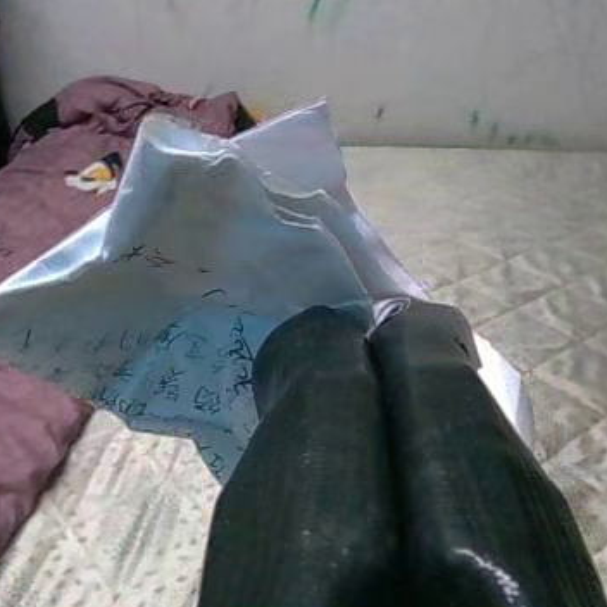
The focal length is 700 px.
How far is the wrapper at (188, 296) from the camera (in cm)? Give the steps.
True size: about 5.5 cm
Opposite edges: (82, 395), (341, 155)
Apparent size = sqrt((341 - 82)^2 + (395 - 155)^2) = 353 px
Depth = focal length * true size / apparent size = 700 * 5.5 / 353 = 10.9 cm
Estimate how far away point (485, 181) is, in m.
1.171
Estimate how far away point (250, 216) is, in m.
0.096
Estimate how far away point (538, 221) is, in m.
1.039
